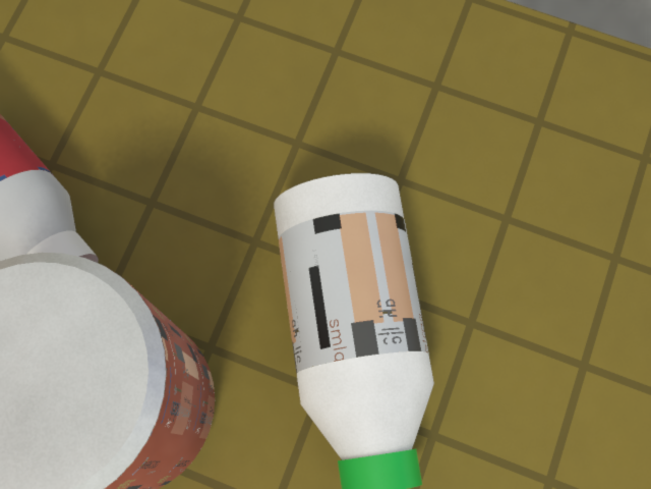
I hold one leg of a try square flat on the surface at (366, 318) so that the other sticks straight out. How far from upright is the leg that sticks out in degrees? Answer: 5 deg
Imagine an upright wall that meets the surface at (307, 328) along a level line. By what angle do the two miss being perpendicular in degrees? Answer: 49 deg
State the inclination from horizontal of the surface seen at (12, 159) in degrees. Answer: 43 deg
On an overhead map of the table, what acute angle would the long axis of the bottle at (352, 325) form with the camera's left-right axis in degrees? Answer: 82 deg
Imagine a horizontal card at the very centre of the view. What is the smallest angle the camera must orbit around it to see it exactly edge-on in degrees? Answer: 75 deg
